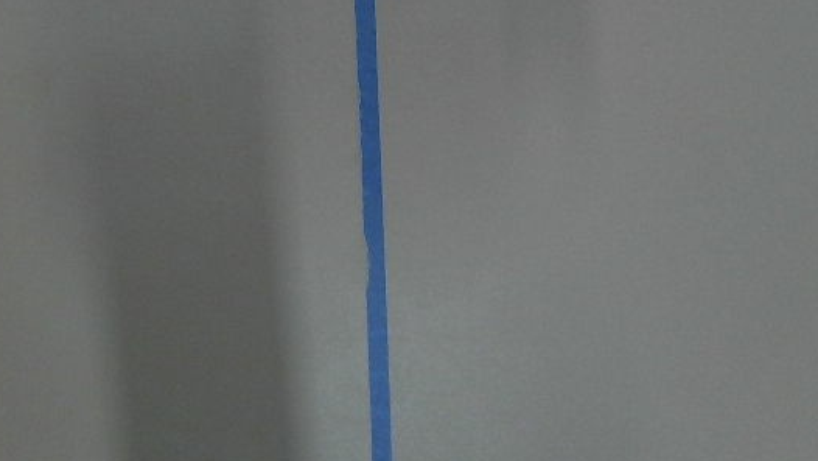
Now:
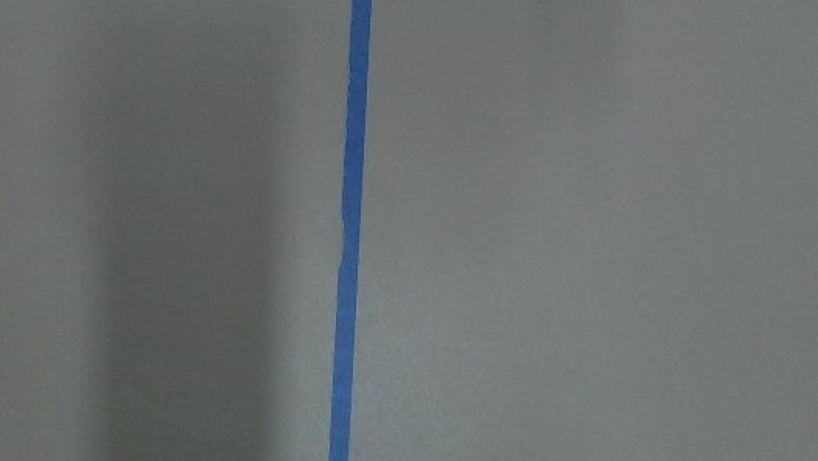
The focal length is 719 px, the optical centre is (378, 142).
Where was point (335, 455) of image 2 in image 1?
out of view
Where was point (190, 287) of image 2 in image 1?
[218, 321]
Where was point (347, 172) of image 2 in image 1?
[366, 191]
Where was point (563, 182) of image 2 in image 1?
[585, 182]
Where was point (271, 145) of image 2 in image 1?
[286, 172]
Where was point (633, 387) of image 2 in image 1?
[673, 380]
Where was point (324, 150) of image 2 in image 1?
[340, 171]
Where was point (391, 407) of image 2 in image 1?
[431, 423]
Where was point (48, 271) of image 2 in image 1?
[74, 319]
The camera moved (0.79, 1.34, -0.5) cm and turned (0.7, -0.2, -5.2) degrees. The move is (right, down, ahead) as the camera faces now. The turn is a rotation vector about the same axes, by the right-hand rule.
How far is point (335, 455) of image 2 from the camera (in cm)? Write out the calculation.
In image 1: out of view, so can't triangulate
Estimated depth ≈ 36.2 cm
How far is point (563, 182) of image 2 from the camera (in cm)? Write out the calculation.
In image 1: (585, 182)
Lens distortion: small
Without the rotation = (585, 182) rotated by (-0.7, 0.2, 5.2) degrees = (583, 210)
Shift in y = 210 - 182 = 28 px
Pixels from centre = 210 - 142 = 68 px
Depth = (focal length × move down - pixels from centre × move ahead) / shift = (719 × 1.34 - 68 × (-0.5)) / 28 = (963.46 - (-34)) / 28 = 997.46 / 28 = 35.6 cm
